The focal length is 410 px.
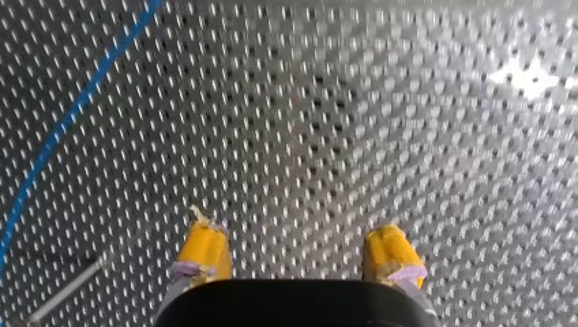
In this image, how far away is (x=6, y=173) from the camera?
42.2cm

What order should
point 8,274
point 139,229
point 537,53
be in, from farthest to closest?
1. point 8,274
2. point 139,229
3. point 537,53

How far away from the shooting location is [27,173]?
0.417 m

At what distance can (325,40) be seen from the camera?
0.338m

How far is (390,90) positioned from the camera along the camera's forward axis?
34.1cm

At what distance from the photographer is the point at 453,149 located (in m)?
0.347

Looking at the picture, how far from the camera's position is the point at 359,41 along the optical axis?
0.336m

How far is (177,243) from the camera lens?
414 mm

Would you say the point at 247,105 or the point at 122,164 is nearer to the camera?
the point at 247,105

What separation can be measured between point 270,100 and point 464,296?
10.01 inches

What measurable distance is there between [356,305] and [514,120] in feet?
1.030

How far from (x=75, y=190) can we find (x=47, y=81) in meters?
0.109

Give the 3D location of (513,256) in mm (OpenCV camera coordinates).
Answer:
(197, 73, 366)

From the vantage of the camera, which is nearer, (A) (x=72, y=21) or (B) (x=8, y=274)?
(A) (x=72, y=21)

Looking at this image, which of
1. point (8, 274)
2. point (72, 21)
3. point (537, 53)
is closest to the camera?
point (537, 53)

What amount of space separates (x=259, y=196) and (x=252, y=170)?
0.027 m

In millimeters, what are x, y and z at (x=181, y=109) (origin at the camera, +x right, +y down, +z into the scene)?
(-99, -59, 373)

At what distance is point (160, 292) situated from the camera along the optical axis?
0.434m

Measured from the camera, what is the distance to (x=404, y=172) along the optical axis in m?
0.359

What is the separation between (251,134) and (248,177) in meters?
0.042

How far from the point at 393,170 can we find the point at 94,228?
306mm

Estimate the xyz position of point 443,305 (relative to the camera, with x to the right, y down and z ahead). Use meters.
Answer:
(0.145, 0.124, 0.390)

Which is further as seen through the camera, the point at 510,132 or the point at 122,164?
the point at 122,164
